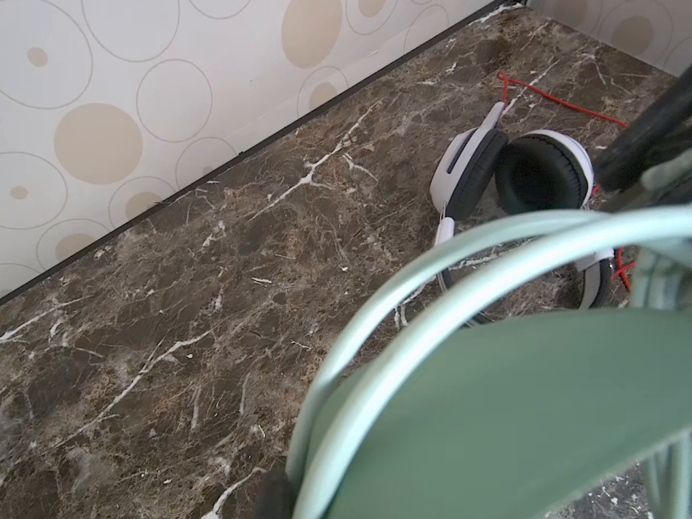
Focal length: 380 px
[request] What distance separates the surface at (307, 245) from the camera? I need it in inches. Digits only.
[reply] 19
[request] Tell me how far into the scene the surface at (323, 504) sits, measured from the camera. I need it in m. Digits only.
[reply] 0.06
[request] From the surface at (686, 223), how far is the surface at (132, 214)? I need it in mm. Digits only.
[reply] 604
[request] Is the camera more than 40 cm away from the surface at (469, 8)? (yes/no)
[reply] yes
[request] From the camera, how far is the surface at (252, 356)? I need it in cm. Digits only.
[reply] 41
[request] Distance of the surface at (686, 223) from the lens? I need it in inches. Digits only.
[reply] 3
